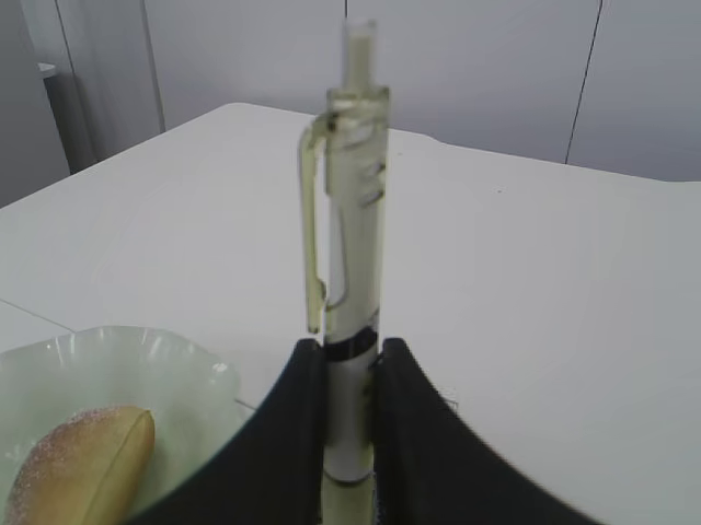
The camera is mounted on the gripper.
the upright green pen located at 347,273 depth value = 0.101 m
viewer distance to the surface at 559,45 = 0.806 m
the surface at 163,445 depth (from camera) = 0.382 m
sensor-to-surface at 383,66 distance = 0.940 m
the surface at 351,135 range from camera = 0.091 m
